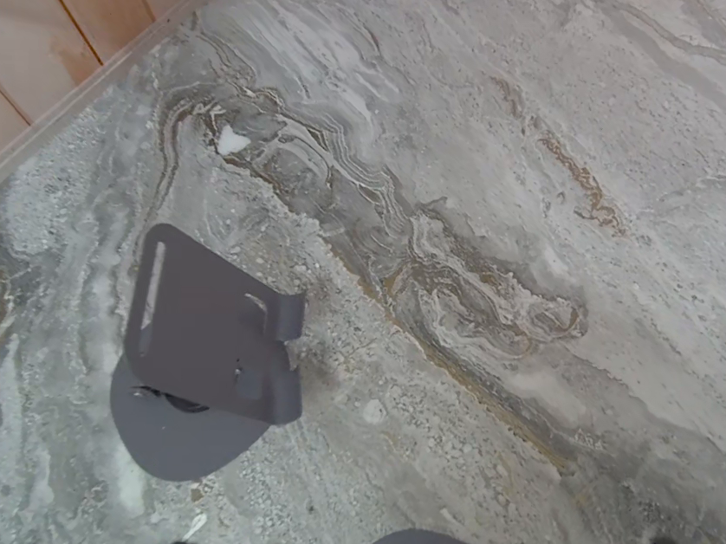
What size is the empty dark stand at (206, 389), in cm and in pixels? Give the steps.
Actual size ≈ 9.6 cm
Opposite edges: (186, 480), (236, 265)
Size in pixels = √((236 - 186)² + (480 - 265)²) = 221 px
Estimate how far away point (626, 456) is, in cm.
25.3
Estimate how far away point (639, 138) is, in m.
0.335
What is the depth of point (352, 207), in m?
0.325
